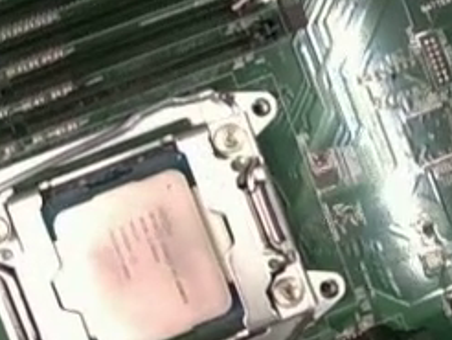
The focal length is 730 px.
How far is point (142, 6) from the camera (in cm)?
20.4
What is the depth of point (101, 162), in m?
0.20
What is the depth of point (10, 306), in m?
0.20
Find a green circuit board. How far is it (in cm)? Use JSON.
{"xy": [403, 83], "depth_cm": 21.4}
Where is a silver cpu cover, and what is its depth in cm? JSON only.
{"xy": [135, 249], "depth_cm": 19.8}
